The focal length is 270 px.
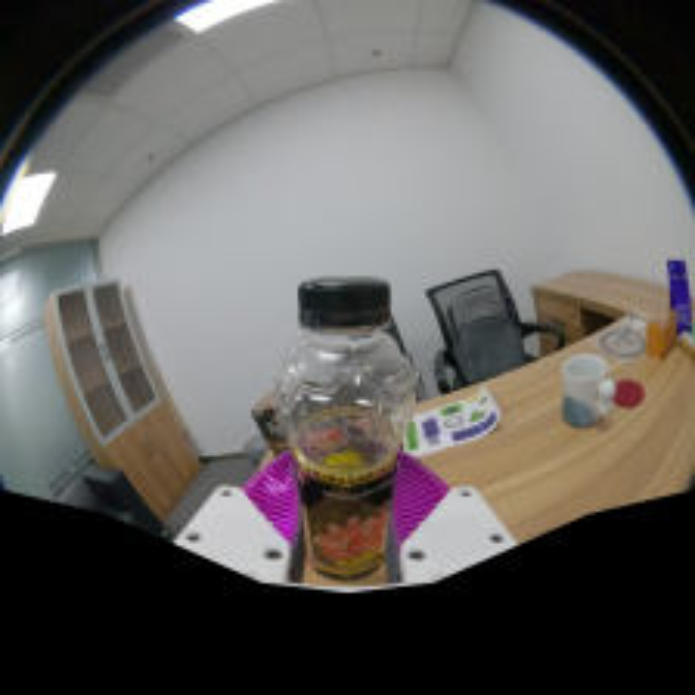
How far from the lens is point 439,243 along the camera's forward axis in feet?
4.95

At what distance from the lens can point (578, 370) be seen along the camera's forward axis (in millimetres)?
334

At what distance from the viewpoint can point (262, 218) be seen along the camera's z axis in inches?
61.22

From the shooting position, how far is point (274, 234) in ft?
5.18

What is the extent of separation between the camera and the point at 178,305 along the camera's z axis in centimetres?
176.2

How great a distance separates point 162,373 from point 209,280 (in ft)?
3.20

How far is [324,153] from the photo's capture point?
1405mm

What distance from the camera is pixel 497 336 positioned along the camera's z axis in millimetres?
1063

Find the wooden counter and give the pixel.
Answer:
[591,451]

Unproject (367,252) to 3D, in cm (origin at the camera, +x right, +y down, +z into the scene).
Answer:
(11.1, -56.1, 156.7)

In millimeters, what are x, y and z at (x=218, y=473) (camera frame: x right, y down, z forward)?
(-1097, 1070, 1905)

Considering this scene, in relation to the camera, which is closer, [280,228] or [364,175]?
[364,175]

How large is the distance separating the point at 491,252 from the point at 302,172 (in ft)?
4.30

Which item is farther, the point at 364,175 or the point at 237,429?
the point at 237,429

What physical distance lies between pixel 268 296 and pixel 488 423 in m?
1.55

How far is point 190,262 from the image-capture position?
5.469 ft

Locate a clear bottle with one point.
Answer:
(342, 420)

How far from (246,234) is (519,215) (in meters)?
1.84

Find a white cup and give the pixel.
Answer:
[584,386]

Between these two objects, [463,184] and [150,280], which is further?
[150,280]
